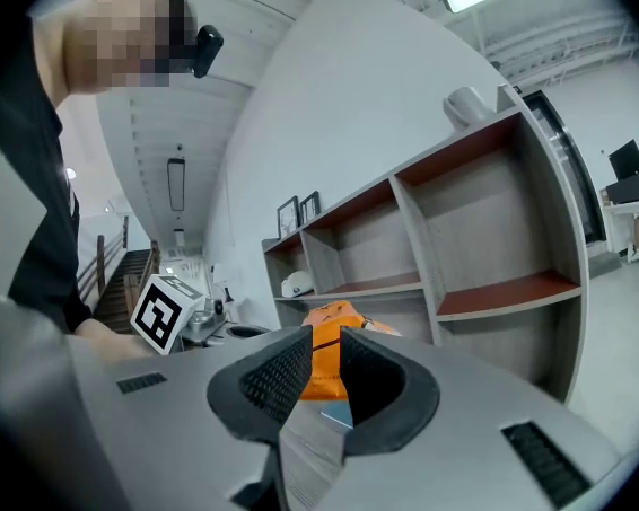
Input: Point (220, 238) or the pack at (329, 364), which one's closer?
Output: The pack at (329, 364).
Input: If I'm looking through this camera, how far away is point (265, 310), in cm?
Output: Approximately 117.4 cm.
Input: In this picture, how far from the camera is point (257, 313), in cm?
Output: Approximately 131.5 cm.
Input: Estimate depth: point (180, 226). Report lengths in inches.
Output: Approximately 124.7 in.
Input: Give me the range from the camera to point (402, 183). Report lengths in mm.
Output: Approximately 301 mm.
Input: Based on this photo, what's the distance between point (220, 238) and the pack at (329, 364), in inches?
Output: Approximately 93.8 in.
